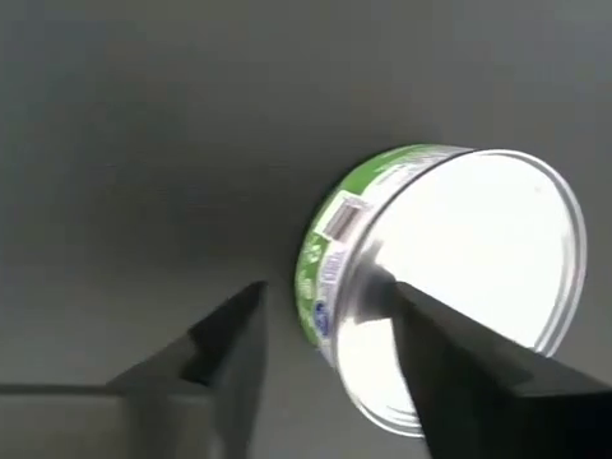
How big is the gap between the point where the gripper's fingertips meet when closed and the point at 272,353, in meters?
0.034

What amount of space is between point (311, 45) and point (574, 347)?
0.592ft

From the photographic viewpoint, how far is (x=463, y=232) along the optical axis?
0.107 metres

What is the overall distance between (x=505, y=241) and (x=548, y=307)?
0.105ft

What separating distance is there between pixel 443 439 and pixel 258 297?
46 millimetres

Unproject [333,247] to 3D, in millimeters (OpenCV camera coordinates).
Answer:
(7, 5, 102)

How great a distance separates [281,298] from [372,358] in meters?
0.037

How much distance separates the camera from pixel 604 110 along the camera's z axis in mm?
162

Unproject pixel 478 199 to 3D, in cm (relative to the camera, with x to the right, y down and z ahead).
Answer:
(4.3, -0.7, 10.5)

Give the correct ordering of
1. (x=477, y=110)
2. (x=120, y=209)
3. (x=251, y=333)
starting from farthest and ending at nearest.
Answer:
1. (x=477, y=110)
2. (x=120, y=209)
3. (x=251, y=333)

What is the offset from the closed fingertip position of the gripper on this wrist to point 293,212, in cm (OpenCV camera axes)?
(-1.0, -2.5, 1.3)

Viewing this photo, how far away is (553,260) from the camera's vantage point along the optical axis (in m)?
0.122

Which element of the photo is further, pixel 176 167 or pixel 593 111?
pixel 593 111

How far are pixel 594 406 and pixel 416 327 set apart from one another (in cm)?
4.5

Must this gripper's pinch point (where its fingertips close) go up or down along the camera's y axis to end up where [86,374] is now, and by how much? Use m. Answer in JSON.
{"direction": "down", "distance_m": 0.020}

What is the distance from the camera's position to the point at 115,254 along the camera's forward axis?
106 mm

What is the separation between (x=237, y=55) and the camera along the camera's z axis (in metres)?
0.106

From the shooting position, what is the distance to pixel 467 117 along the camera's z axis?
138 millimetres

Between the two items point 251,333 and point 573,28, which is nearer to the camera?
point 251,333

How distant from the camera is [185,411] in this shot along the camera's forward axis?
4.6 cm

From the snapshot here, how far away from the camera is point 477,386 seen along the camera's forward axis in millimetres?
67

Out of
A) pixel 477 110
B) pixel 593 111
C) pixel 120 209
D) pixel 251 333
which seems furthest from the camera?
pixel 593 111

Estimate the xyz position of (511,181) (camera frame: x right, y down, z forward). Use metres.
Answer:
(0.052, -0.012, 0.107)

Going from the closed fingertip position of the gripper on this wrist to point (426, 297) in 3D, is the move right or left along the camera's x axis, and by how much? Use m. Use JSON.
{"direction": "right", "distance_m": 0.021}

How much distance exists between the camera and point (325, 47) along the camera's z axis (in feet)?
0.376

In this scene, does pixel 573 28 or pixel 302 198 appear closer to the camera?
pixel 302 198

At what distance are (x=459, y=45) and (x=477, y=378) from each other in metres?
0.105
